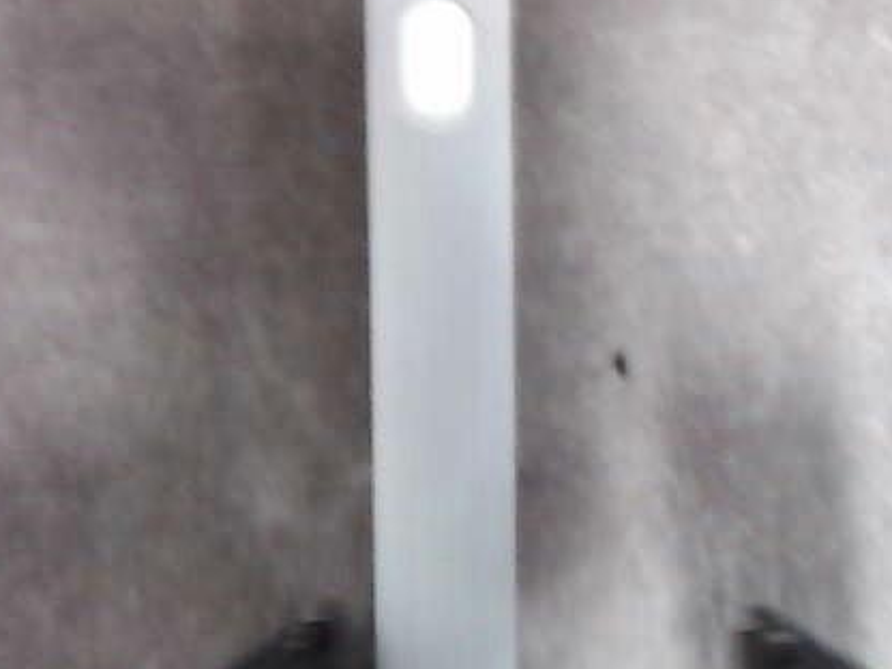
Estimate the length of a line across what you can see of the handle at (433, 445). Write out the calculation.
Physical size ≈ 1.9 cm
Edge pixels: (372, 446), (516, 445)
Size in pixels = sqrt((516 - 372)^2 + (446 - 445)^2) = 144 px
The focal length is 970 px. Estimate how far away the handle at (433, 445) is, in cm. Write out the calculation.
Distance = focal length * physical size / size in pixels = 970 * 1.9 / 144 = 12.8 cm
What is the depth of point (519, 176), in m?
0.151
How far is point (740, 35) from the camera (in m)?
0.165
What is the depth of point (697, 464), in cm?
15.4
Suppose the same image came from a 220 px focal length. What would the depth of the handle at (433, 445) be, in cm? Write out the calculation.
Distance = focal length * physical size / size in pixels = 220 * 1.9 / 144 = 2.9 cm
